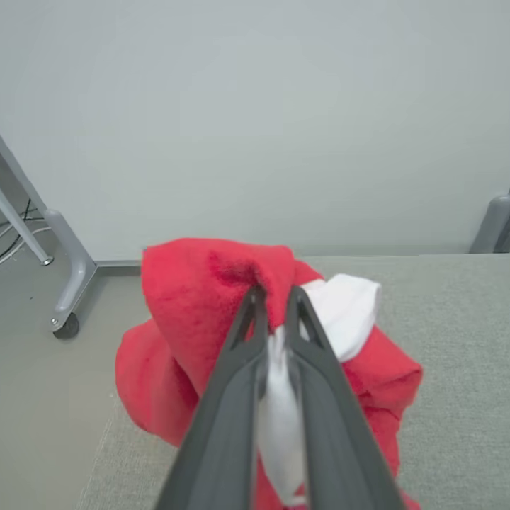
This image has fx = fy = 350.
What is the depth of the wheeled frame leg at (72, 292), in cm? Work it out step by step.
Actual size ≈ 25.9 cm
Edge pixels: (68, 226), (75, 334)
Size in pixels = √((75 - 68)² + (334 - 226)²) = 108 px
Distance = focal length · actual size / size in pixels = 350 · 25.9 / 108 = 83.9 cm
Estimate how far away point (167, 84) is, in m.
0.55
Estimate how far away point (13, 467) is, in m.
0.64
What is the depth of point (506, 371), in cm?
28.3
